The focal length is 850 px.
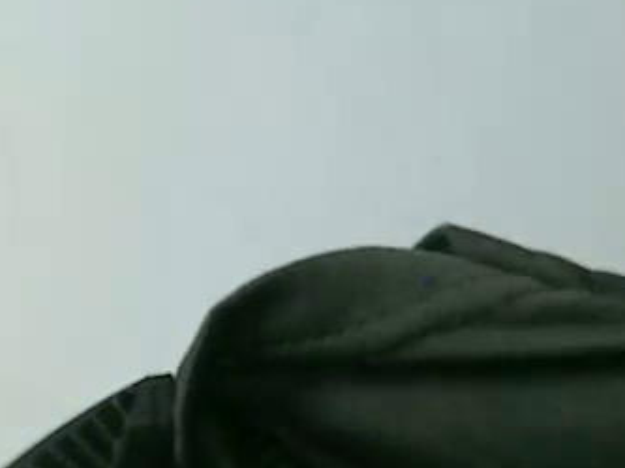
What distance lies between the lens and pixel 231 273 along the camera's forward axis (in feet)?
1.66

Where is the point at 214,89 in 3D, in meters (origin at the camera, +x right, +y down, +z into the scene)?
(-0.058, -0.085, 0.498)

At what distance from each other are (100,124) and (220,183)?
8.2cm

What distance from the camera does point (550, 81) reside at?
0.48m

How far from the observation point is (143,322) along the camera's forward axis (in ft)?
1.69

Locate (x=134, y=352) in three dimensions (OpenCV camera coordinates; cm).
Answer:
(-11.0, 7.3, 51.7)

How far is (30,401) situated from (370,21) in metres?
0.31

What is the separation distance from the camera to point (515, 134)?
0.48m

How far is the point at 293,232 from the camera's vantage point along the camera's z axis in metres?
0.50

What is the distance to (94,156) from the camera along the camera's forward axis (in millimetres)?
508

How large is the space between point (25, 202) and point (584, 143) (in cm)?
32.9

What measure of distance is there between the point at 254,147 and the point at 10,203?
0.520ft

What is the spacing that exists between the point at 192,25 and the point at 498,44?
173 millimetres

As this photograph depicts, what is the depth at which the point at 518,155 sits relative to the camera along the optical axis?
486 mm

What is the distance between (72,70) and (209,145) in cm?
9.6

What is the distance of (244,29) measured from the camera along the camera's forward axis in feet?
1.62

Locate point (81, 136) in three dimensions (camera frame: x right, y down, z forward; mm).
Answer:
(-141, -60, 508)

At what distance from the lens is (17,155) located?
1.679ft
